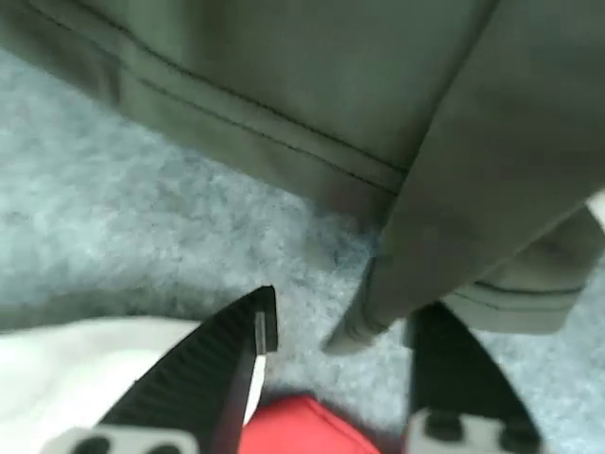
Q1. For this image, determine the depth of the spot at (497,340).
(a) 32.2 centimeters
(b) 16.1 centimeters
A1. b

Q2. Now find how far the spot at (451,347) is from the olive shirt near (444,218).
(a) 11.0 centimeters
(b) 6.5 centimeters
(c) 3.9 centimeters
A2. c

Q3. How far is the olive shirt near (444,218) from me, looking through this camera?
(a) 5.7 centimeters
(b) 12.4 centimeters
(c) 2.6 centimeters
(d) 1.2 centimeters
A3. b

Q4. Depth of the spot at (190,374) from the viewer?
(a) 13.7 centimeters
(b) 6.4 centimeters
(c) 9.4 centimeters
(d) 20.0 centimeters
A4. c

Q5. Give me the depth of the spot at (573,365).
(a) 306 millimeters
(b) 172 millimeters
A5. b

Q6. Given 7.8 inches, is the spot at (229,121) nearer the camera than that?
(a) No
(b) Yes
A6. b

